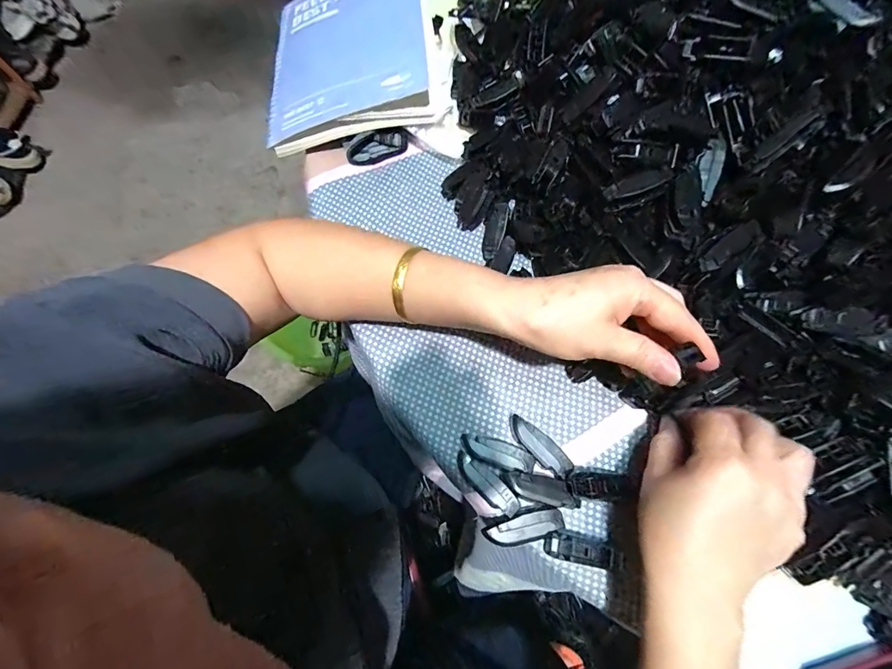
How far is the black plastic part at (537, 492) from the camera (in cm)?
27.4
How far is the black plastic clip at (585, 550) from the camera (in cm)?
26.3
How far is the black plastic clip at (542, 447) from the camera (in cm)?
28.8
